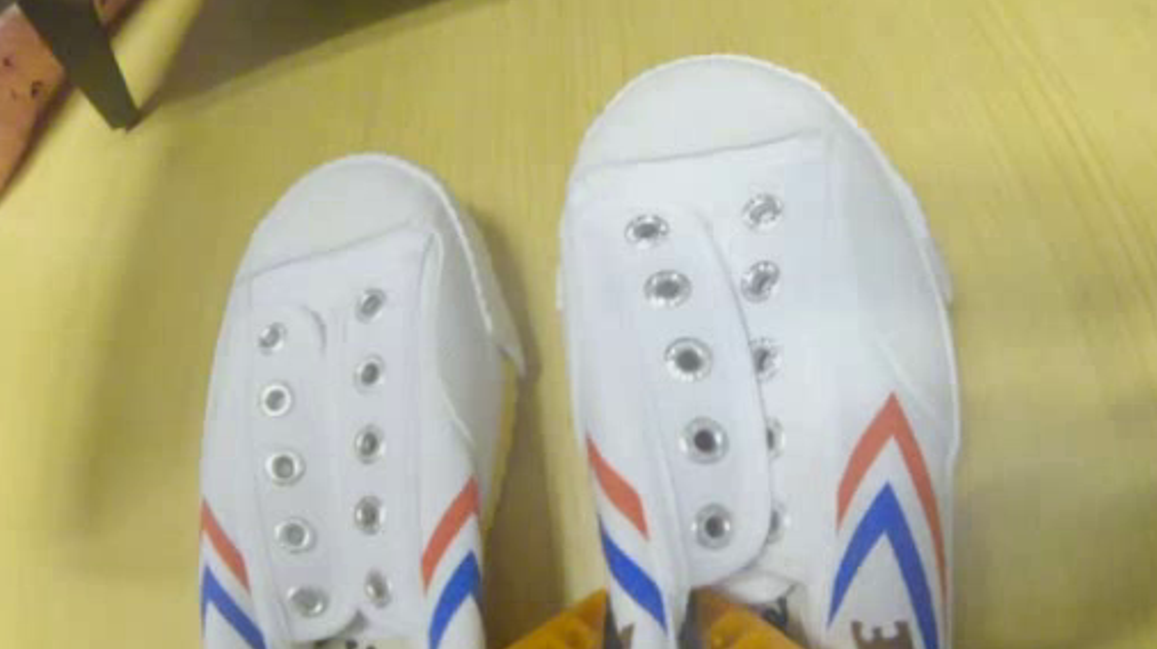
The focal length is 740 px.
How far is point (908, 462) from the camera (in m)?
0.134
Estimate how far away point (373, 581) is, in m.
0.146
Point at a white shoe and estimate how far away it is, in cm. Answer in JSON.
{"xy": [755, 284], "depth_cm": 15.6}
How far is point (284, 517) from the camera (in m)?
0.156
